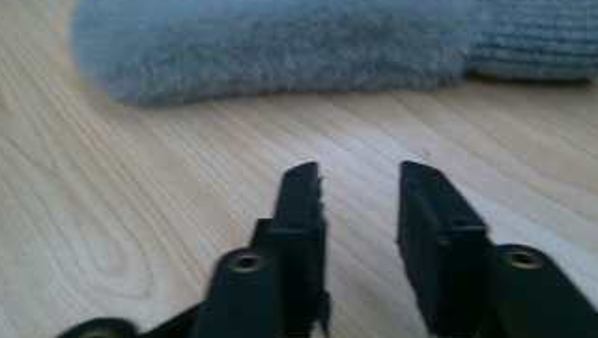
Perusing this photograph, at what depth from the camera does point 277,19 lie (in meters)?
0.146

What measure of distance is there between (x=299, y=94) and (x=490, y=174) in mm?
81

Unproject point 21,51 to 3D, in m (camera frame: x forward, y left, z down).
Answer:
(0.200, 0.132, -0.056)

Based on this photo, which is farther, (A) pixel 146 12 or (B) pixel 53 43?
(B) pixel 53 43

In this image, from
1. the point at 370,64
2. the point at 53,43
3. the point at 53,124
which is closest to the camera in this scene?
the point at 370,64

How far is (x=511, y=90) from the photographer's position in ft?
0.523

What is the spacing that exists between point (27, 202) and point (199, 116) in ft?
0.233

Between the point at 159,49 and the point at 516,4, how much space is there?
13.1cm

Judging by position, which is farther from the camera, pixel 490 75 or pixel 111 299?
pixel 490 75

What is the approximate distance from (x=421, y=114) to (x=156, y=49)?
104 millimetres

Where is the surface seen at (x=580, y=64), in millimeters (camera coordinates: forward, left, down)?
(139, -102, -38)

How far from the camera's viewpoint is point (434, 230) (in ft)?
0.238

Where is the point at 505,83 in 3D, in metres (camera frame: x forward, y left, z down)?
(0.161, -0.085, -0.035)

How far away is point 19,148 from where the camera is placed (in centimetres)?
17.2

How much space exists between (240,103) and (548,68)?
12.0 centimetres

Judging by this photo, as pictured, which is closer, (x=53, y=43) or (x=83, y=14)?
(x=83, y=14)

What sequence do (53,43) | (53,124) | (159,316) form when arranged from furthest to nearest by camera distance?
(53,43) > (53,124) > (159,316)

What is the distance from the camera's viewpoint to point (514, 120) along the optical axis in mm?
153

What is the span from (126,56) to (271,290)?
0.127m

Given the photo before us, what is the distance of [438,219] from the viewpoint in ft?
0.241

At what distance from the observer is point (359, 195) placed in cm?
14.6

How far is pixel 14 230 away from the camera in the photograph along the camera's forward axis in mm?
154

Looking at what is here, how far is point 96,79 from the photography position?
164mm
